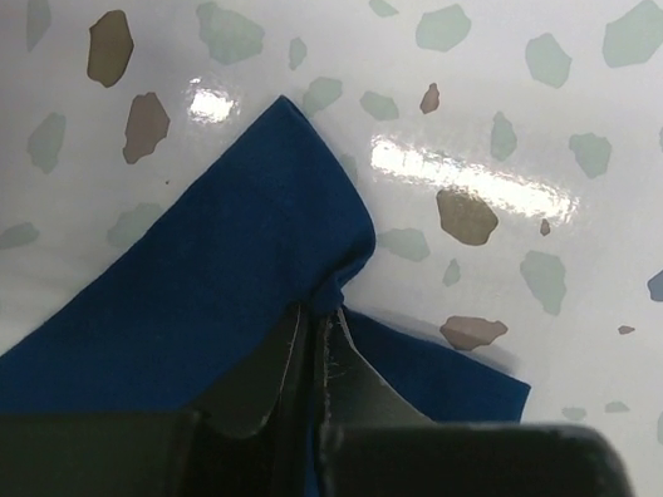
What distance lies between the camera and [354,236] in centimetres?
14.5

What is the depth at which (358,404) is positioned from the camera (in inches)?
3.02

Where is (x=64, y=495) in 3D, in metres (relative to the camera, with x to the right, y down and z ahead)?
(-0.016, 0.015, 0.031)

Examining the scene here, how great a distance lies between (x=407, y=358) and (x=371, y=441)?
12.7 cm

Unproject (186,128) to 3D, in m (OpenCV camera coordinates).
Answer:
(-0.042, -0.034, 0.140)

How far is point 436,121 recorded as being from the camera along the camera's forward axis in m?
0.140

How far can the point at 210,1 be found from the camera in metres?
0.133

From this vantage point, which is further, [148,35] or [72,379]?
[72,379]

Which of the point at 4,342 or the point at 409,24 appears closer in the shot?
the point at 409,24

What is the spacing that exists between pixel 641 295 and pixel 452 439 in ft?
0.495

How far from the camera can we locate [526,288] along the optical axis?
0.499 ft

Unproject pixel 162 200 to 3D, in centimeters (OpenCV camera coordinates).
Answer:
(-5.0, -1.4, 14.5)

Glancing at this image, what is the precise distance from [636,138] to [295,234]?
106 millimetres

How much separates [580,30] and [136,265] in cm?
14.7

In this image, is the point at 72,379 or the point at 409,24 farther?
the point at 72,379

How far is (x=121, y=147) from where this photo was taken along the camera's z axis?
0.464 ft

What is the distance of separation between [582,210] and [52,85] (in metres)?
0.159

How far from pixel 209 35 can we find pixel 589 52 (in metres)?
0.108

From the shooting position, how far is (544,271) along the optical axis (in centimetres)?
15.1

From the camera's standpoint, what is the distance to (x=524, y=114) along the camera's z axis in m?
0.140

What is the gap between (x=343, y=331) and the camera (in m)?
0.117
